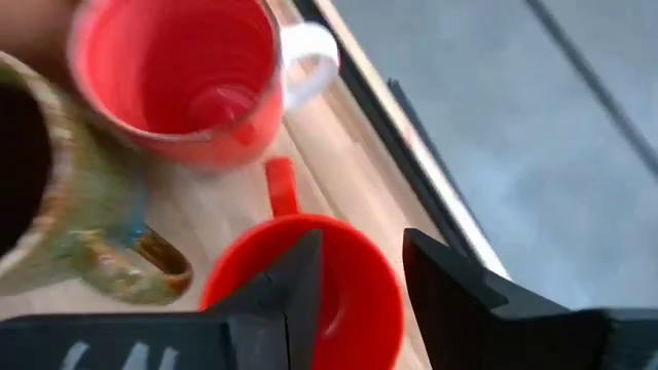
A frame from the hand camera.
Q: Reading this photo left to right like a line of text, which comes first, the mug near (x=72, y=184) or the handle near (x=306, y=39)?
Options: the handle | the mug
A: the mug
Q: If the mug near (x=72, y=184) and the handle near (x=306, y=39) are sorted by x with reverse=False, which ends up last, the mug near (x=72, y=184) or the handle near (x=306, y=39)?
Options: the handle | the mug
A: the handle
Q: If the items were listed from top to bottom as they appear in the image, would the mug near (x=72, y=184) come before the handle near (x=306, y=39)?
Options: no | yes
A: no
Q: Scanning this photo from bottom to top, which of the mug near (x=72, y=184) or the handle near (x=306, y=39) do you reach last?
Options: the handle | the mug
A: the handle
